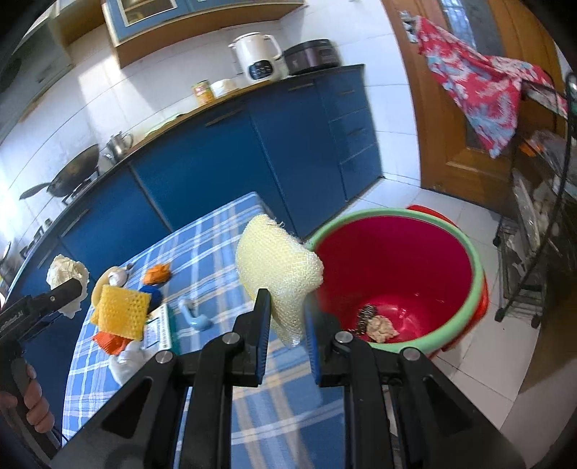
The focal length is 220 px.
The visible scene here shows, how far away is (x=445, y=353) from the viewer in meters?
0.512

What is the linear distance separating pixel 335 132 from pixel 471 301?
41.11 inches

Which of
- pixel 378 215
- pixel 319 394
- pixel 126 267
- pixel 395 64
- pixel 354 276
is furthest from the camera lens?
pixel 395 64

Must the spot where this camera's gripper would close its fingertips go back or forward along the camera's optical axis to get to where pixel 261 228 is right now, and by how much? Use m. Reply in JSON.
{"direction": "forward", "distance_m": 0.019}

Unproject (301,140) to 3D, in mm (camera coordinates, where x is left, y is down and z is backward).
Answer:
(-64, -438, -920)

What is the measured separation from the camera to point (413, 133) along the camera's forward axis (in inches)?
39.36

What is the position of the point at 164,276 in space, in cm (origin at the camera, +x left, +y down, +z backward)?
(22.5, 6.9, -35.7)

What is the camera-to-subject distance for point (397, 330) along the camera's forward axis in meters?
0.403

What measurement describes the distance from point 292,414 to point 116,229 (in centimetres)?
76.9

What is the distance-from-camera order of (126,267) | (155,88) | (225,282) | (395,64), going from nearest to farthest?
(225,282), (126,267), (395,64), (155,88)

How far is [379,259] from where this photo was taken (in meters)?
0.390

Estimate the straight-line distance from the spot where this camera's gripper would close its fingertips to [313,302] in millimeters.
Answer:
26

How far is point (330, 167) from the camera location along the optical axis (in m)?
1.078

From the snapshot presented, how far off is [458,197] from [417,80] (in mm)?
689

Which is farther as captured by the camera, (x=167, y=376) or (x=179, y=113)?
(x=179, y=113)

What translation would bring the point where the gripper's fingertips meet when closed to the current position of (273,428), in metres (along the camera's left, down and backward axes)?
(0.013, 0.128, -0.010)

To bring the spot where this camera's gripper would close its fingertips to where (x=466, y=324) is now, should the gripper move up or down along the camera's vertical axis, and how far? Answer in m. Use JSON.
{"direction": "down", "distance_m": 0.051}

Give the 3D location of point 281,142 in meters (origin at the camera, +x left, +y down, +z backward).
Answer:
(0.023, -0.404, -0.866)

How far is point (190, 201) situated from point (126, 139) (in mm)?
568

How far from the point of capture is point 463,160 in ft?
2.682

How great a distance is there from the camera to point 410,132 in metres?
1.006

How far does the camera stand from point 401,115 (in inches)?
38.64

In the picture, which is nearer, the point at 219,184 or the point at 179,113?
the point at 219,184

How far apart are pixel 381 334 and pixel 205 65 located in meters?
1.478

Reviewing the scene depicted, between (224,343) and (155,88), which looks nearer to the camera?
(224,343)

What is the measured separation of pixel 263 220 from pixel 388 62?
49.04 inches

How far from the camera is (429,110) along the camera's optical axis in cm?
79.9
